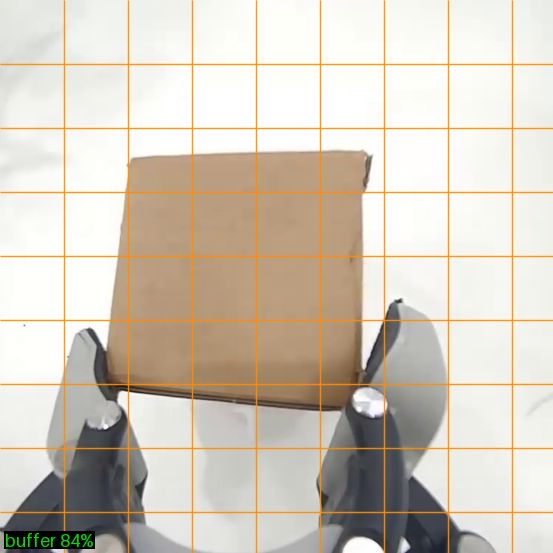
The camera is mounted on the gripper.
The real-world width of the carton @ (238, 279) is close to 77 millimeters.
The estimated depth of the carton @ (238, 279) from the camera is 105 millimeters.
